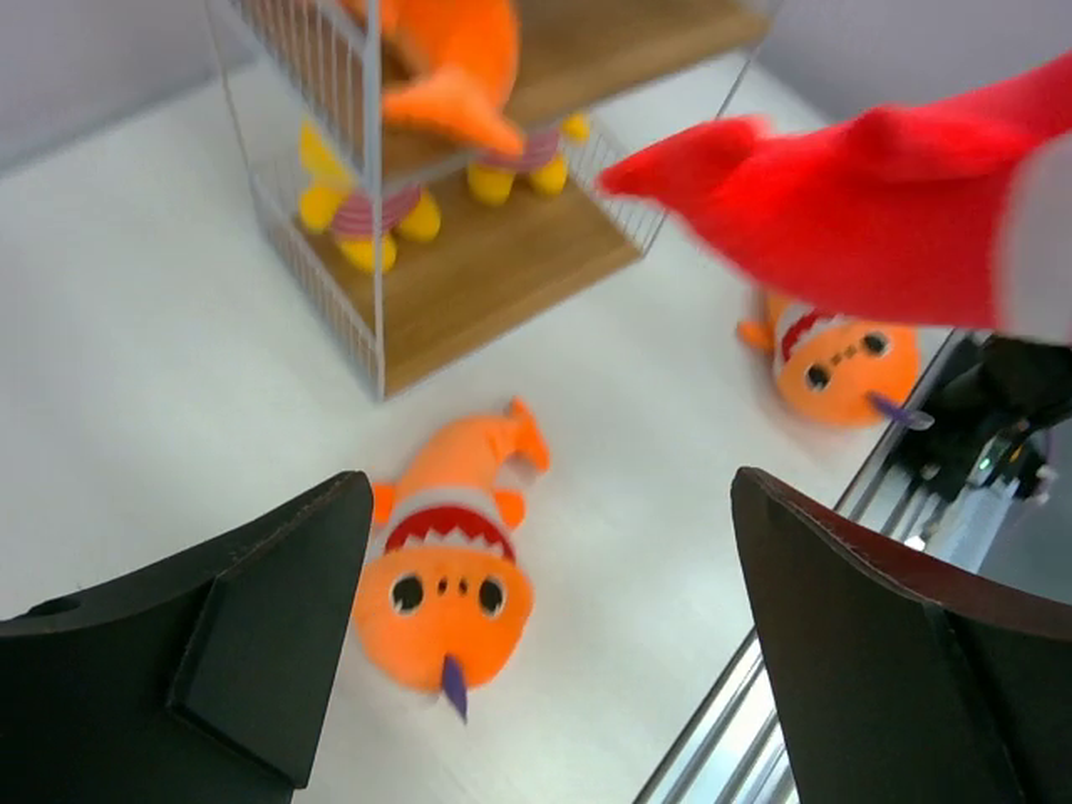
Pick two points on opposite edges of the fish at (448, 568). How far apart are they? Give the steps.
Real size ~ 20.2 cm
Opposite edges: (427, 692), (476, 413)
Size in pixels = sqrt((476 - 427)**2 + (692 - 413)**2) = 283 px
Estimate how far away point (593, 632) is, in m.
0.489
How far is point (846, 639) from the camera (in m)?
0.089
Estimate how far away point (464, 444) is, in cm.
47.8
